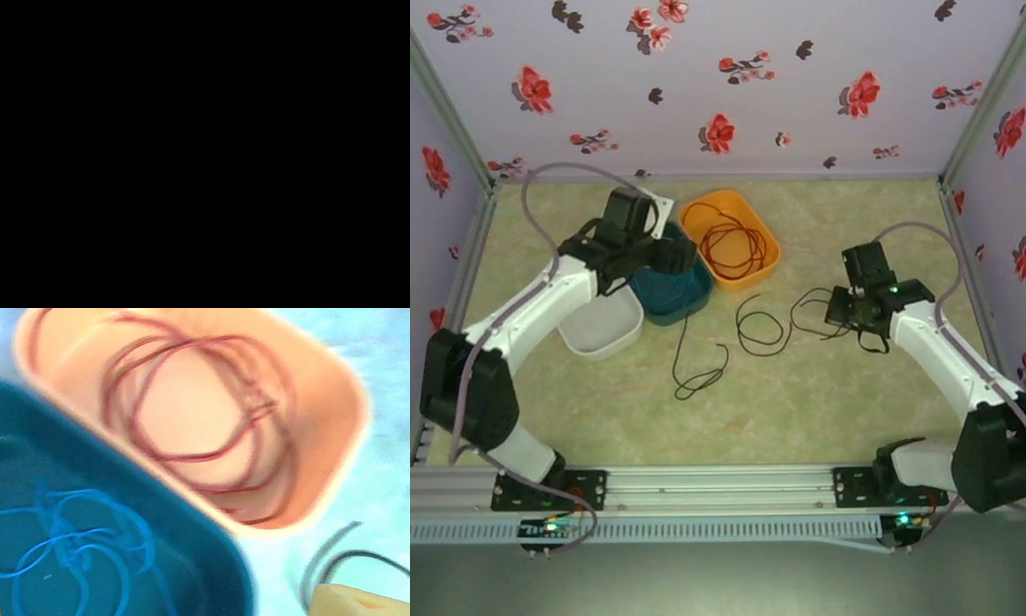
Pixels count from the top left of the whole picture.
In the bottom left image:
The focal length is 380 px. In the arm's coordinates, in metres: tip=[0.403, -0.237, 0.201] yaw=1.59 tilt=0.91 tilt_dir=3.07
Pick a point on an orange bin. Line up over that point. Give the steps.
Orange bin: pixel (323, 451)
Going straight down, the gripper lands at: (123, 602)
Error right in the picture ≈ 0.149 m
Error up in the picture ≈ 0.110 m
Picture right, in the arm's axes = (cos(yaw), sin(yaw)) = (cos(1.59), sin(1.59)) = (-0.019, 1.000)
Picture up, in the arm's axes = (-sin(yaw), cos(yaw)) = (-1.000, -0.019)
Move = error right × picture right + error up × picture up = 0.149 × (-0.019, 1.000) + 0.110 × (-1.000, -0.019) = (-0.113, 0.147) m
Target = tip + move = (0.403, -0.237) + (-0.113, 0.147) = (0.290, -0.090) m
Distance to move = √((-0.113)² + 0.147²) = 0.185 m
Already lined up (within 0.02 m)? 0.185 ≥ 0.02, so no
